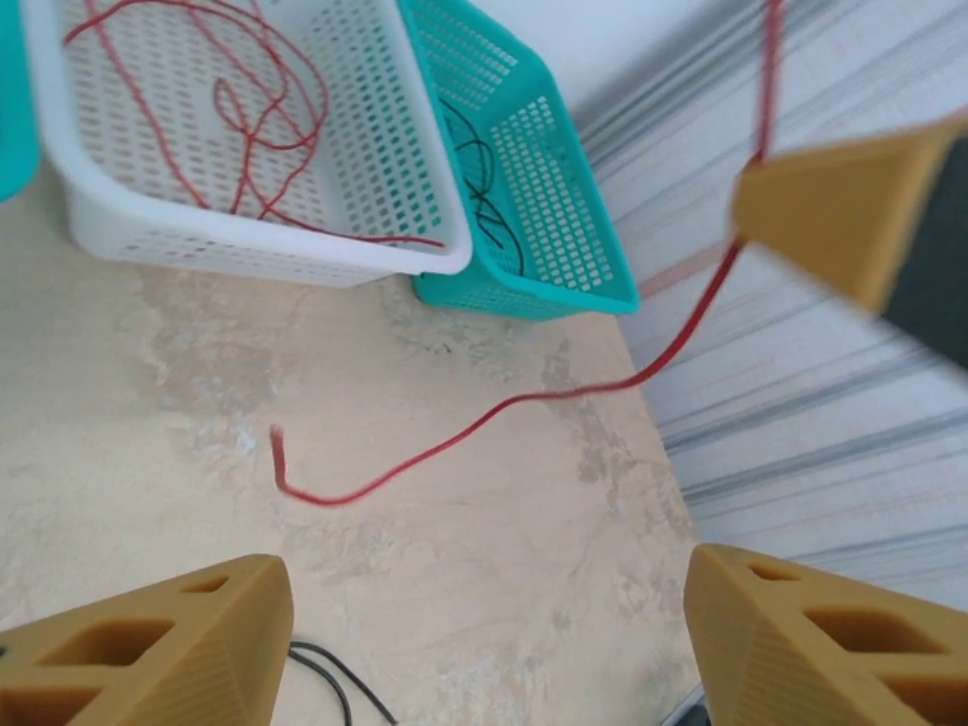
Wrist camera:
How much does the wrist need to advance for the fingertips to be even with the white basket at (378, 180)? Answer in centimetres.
41.8 centimetres
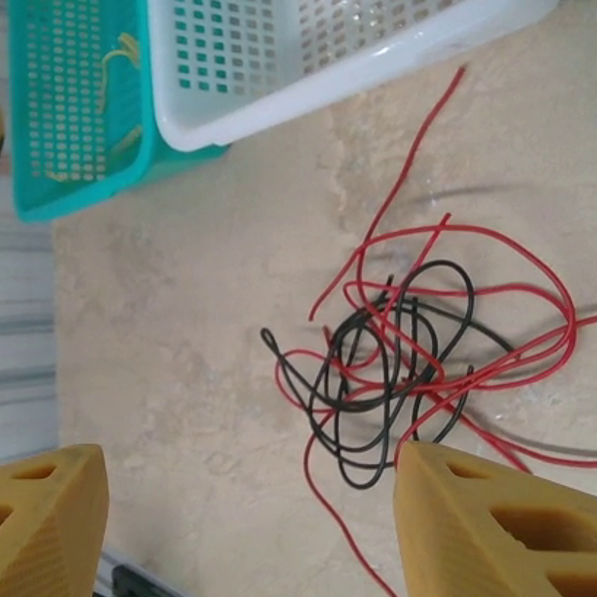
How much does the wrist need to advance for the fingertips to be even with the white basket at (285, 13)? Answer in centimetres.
40.5 centimetres
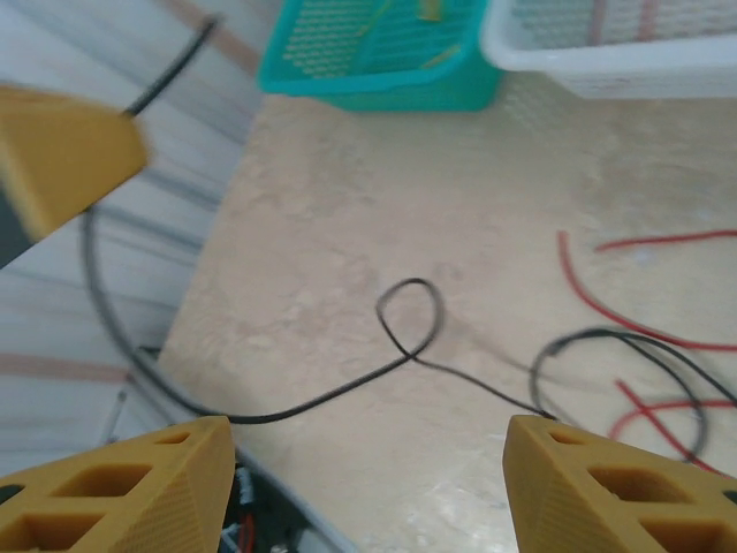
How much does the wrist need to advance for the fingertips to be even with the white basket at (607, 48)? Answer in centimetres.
22.0 centimetres
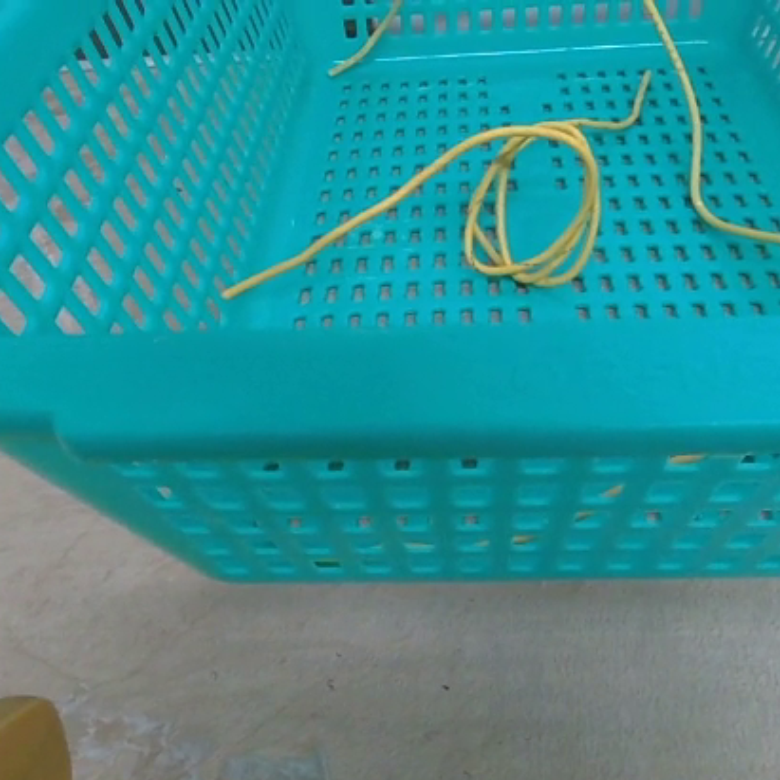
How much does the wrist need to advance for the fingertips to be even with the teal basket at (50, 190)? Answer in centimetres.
9.4 centimetres
